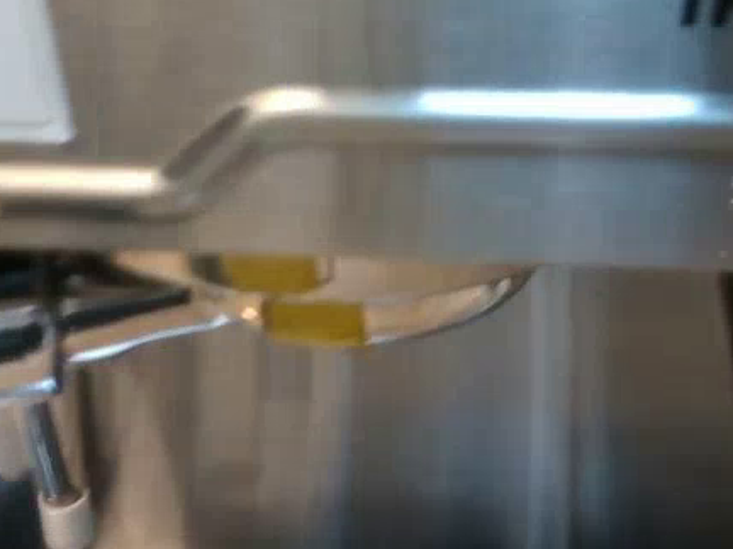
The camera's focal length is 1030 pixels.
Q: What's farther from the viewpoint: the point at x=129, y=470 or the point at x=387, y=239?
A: the point at x=129, y=470
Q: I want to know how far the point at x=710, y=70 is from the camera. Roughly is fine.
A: about 8 centimetres
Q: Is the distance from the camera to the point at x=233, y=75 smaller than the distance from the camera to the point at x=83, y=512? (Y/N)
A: Y
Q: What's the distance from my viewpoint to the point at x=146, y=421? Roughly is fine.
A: about 25 centimetres
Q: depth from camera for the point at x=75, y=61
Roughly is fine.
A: about 9 centimetres
